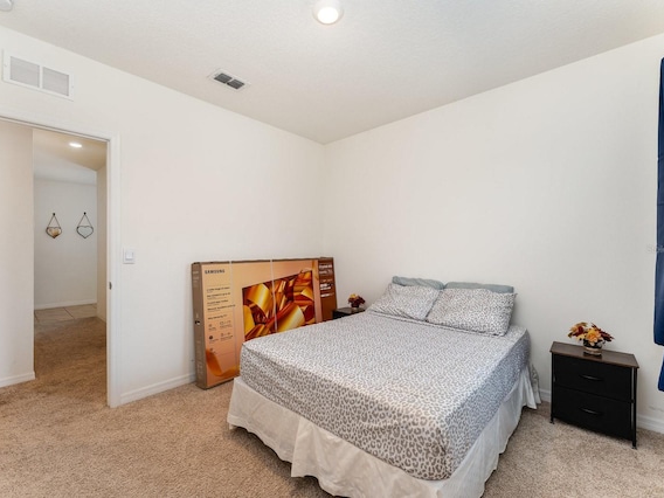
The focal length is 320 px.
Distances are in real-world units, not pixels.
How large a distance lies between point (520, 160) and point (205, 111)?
9.42ft

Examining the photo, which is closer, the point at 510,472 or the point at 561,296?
the point at 510,472

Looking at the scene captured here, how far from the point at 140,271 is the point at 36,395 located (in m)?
1.33

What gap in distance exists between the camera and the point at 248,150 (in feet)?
11.0

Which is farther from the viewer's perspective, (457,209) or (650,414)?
(457,209)

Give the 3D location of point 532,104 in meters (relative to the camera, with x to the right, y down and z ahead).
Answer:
(1.64, -1.19, 2.70)

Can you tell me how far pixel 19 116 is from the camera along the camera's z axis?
1.98 m

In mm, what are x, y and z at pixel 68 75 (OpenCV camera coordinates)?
(-1897, -1246, 2181)

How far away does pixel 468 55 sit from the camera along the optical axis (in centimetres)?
237

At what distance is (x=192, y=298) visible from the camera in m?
2.90

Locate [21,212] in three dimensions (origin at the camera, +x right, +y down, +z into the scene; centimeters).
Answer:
(-293, -35, 284)

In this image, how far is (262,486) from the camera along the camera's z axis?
5.35 feet

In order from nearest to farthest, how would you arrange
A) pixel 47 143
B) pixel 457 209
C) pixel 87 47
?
1. pixel 87 47
2. pixel 457 209
3. pixel 47 143

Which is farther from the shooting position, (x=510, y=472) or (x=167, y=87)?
(x=167, y=87)

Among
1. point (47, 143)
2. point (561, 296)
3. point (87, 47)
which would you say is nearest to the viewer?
point (87, 47)

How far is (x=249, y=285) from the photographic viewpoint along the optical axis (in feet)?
10.5

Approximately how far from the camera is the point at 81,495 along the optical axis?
153 cm

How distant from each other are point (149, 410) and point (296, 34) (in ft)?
9.52

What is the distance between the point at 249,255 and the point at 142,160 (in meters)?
1.34

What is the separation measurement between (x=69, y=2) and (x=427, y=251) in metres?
3.27

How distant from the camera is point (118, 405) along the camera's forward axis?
2396 millimetres

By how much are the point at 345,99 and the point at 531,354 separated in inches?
109

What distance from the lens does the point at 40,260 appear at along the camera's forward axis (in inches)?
228
